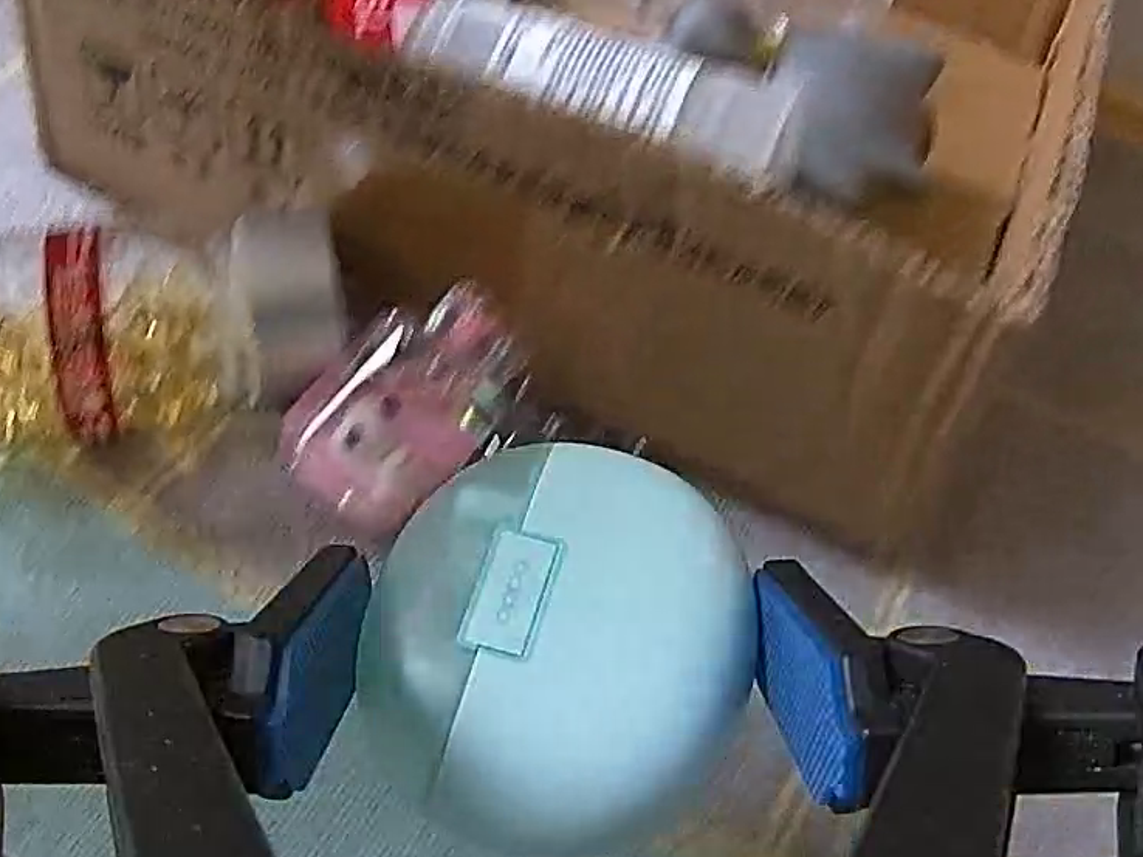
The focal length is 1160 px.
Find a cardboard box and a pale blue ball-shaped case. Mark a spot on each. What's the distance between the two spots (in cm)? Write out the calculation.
Cardboard box: at (804, 355), depth ≈ 21.7 cm
Pale blue ball-shaped case: at (564, 620), depth ≈ 12.5 cm
Gap across the image ≈ 5.3 cm
Depth gap = 21.7 − 12.5 = 9.2 cm
Distance = √(gap across the image² + depth gap²) = √(5.3² + 9.2²) = 10.6 cm
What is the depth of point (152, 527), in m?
0.230
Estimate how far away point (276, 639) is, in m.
0.105
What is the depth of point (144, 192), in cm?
28.5
